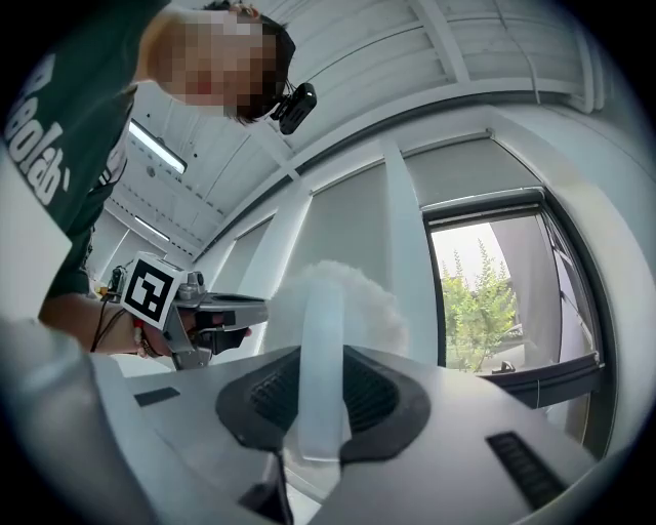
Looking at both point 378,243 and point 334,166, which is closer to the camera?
point 378,243

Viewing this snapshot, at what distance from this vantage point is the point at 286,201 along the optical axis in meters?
1.34

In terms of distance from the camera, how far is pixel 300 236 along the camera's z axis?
1162 mm

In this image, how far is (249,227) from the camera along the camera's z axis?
196.1 cm

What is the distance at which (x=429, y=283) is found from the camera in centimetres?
31.7

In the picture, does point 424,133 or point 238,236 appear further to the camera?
point 238,236

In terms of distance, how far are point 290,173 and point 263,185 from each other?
0.39 metres

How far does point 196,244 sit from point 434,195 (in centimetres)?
473.9

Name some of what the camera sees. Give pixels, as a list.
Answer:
- pale translucent handle (320, 359)

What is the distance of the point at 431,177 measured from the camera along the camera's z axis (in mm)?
734

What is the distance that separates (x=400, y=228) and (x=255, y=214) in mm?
1910

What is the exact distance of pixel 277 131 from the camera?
118.1cm

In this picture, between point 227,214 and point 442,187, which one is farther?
point 227,214

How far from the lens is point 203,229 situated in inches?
108.56

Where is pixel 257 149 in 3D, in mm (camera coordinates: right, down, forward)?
(-761, -1245, 1348)

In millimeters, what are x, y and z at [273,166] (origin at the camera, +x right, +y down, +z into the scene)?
(-628, -1115, 1524)

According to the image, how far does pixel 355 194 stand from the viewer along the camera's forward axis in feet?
3.38

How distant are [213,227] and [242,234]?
1116 mm
